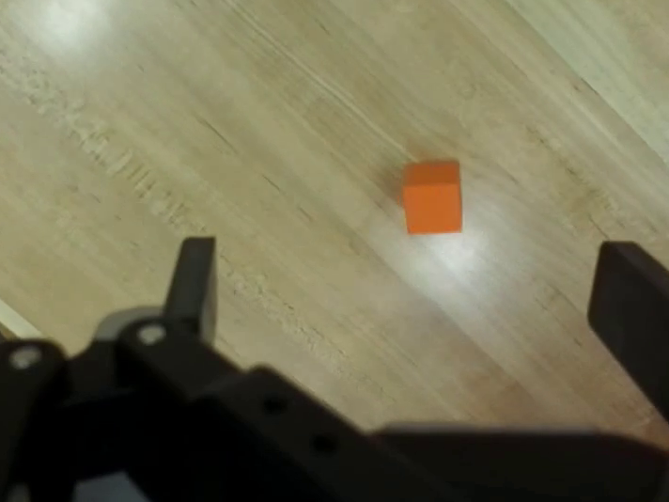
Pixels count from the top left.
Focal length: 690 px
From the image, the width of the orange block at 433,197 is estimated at 2.8 cm.
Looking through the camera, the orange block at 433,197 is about 31.9 cm away.
